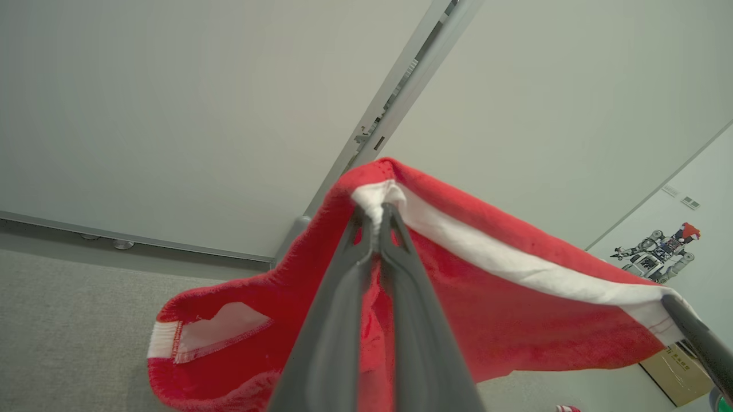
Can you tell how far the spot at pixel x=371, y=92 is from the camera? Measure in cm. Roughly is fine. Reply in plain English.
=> 53 cm from the camera.
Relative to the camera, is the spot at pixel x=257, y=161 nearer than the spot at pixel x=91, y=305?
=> Nope
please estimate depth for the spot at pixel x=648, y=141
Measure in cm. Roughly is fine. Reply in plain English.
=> Close to 80 cm.
